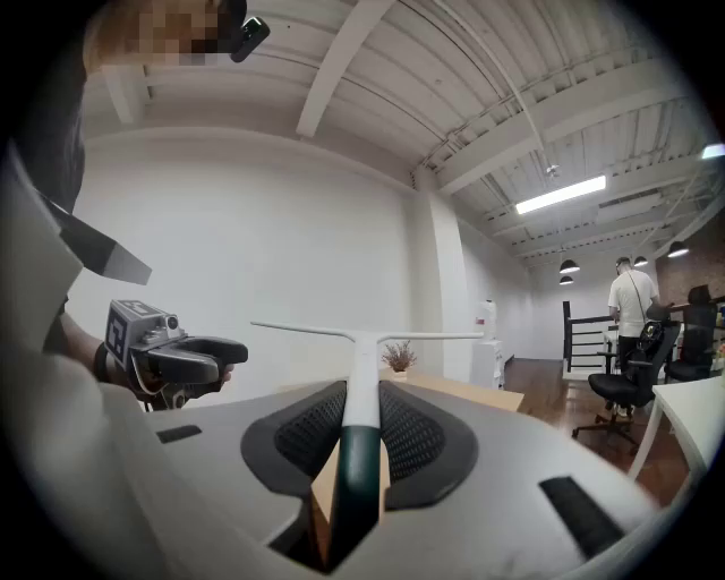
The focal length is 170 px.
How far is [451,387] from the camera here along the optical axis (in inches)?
47.67

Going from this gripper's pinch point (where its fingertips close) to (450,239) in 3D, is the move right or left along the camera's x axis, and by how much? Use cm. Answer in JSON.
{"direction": "right", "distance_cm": 133.3}

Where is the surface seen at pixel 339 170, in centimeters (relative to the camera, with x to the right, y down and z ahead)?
(-31.5, -153.5, 196.7)

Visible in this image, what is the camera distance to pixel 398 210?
7.845 feet

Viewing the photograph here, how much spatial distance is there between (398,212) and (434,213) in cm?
53.7

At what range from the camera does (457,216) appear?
3.11m

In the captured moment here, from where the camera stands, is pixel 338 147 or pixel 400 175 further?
pixel 400 175

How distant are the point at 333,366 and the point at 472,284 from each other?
3.20 m

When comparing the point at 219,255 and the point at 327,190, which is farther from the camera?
the point at 327,190

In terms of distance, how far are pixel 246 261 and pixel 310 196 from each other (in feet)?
3.22

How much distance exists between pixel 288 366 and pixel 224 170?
207.8 centimetres

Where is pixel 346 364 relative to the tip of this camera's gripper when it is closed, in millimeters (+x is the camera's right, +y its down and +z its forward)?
(-174, 742, 1587)

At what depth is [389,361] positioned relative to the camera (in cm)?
148.7

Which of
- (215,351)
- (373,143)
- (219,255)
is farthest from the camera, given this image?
(373,143)

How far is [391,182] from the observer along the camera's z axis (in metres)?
2.33

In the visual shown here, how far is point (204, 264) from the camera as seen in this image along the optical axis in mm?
1155

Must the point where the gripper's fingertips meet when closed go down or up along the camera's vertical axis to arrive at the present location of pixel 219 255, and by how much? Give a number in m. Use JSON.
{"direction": "up", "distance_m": 0.340}

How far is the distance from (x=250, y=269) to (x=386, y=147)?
261.6cm

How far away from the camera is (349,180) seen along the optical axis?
2022mm

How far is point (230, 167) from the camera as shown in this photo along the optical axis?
4.269 ft

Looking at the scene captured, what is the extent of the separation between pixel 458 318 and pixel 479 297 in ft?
5.52

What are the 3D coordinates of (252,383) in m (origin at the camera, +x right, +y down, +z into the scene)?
(-0.970, 0.832, 1.224)

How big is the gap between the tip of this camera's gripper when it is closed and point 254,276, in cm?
159.3

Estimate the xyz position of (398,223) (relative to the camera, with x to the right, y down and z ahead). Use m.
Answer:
(0.498, -0.924, 2.343)

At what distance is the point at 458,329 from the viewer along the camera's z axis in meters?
2.22

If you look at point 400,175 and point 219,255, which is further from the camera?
point 400,175

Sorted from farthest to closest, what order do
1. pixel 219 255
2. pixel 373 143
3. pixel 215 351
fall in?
1. pixel 373 143
2. pixel 219 255
3. pixel 215 351
